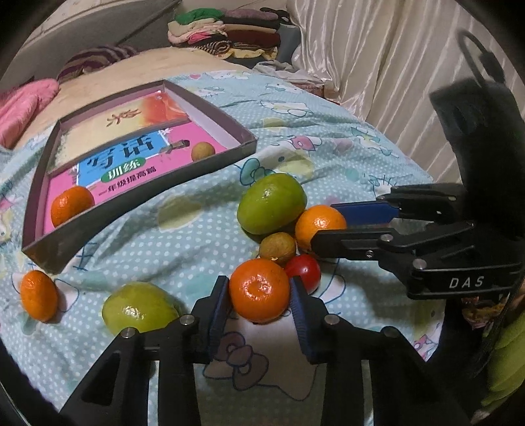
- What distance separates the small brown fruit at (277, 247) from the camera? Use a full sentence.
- The estimated depth of the small brown fruit at (277, 247) from the camera is 13.8 centimeters.
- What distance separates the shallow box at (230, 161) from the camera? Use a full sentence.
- The estimated depth of the shallow box at (230, 161) from the camera is 15.4 centimeters.
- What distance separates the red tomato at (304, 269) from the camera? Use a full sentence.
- The estimated depth of the red tomato at (304, 269) from the camera is 12.6 centimeters.
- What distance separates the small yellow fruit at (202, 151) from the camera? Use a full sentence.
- The estimated depth of the small yellow fruit at (202, 151) from the camera is 16.2 centimeters.
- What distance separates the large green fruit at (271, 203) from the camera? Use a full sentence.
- The estimated depth of the large green fruit at (271, 203) from the camera is 13.3 centimeters.
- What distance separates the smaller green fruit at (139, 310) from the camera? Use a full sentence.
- The estimated depth of the smaller green fruit at (139, 310) from the camera is 8.3 centimeters.
